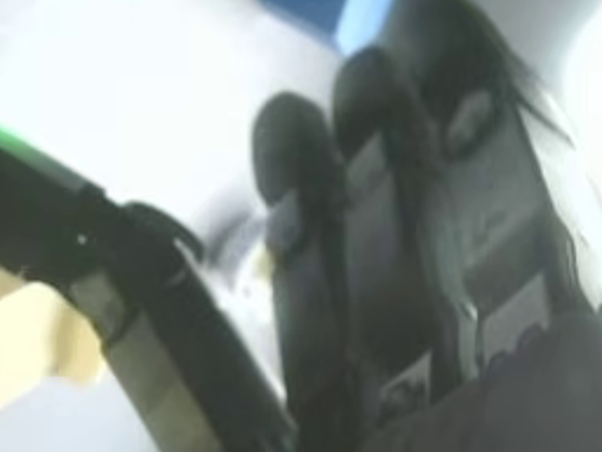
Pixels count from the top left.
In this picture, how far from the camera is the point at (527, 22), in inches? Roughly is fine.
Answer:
roughly 14 in
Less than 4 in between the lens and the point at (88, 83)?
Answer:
no
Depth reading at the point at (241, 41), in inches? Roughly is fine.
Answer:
roughly 11 in
